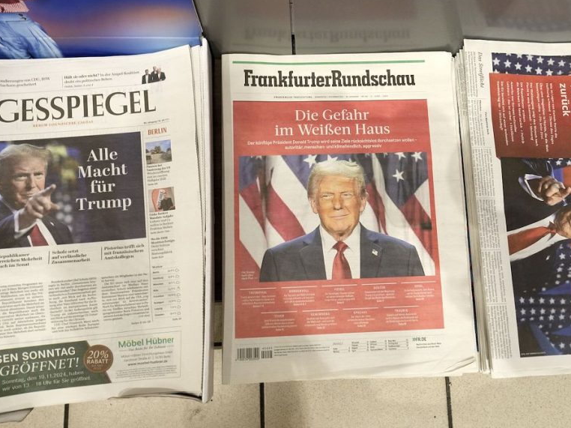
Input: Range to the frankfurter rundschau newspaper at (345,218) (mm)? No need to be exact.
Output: 687
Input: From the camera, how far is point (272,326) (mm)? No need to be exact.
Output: 669
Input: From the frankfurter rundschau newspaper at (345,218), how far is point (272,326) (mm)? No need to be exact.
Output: 152
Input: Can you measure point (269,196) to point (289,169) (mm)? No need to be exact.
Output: 41
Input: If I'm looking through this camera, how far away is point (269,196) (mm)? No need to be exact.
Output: 686
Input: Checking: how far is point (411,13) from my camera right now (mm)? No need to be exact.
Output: 654
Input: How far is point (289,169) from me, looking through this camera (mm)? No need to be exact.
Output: 691
